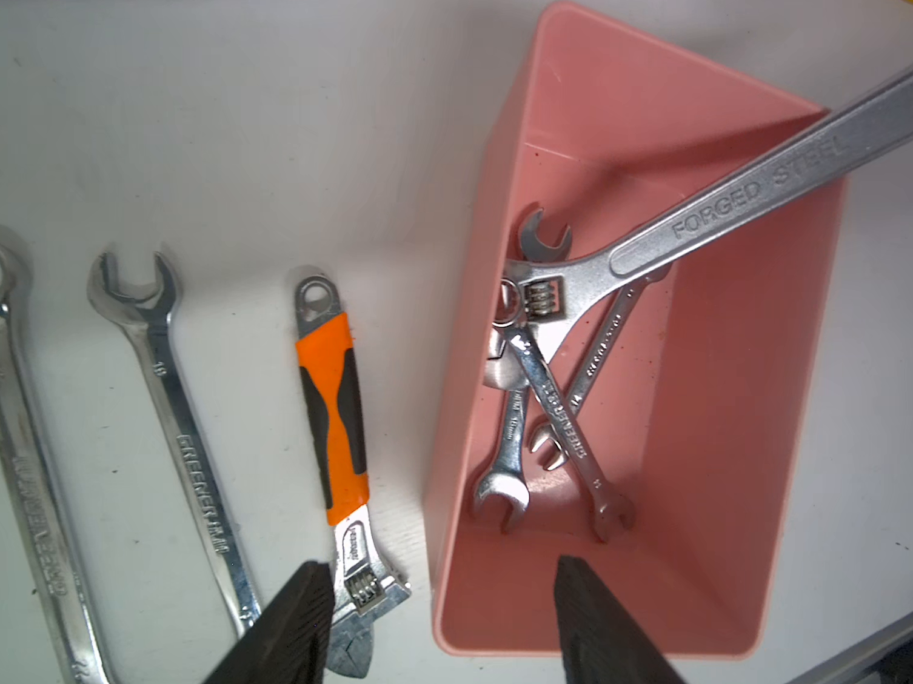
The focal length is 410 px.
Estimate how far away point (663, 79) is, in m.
0.172
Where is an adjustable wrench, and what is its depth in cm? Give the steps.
Position in the image: (371, 588)
Endpoints: (337, 288), (371, 660)
Apparent size = √((371 - 337)² + (660 - 288)²) = 374 px
Actual size ≈ 18.9 cm
Depth = focal length · actual size / apparent size = 410 · 18.9 / 374 = 20.7 cm
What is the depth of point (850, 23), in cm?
28.0
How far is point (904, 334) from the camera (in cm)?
30.8
